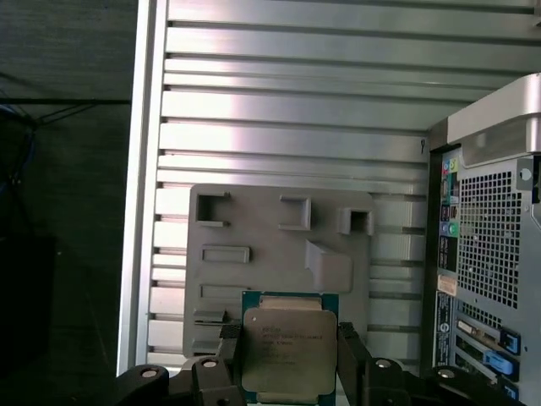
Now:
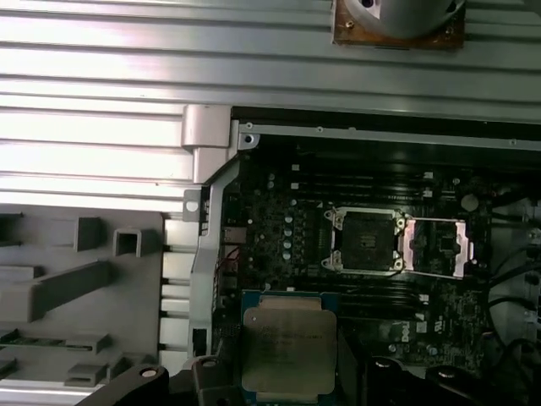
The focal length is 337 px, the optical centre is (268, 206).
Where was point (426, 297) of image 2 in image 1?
out of view
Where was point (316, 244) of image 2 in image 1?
hidden
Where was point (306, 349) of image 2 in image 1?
moved
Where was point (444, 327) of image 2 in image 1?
out of view
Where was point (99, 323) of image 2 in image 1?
hidden
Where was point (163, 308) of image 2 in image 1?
[372, 288]
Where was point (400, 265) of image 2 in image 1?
out of view
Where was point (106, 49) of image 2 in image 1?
[313, 32]
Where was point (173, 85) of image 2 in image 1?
[381, 68]
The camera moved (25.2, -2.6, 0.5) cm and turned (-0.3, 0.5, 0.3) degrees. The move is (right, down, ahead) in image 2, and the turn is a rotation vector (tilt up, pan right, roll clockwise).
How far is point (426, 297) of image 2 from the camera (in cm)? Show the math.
Match in image 1: out of view, so can't triangulate
Estimated depth ≈ 36.4 cm
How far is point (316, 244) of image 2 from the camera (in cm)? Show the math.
Match in image 1: hidden, so can't triangulate
Estimated depth ≈ 38.3 cm
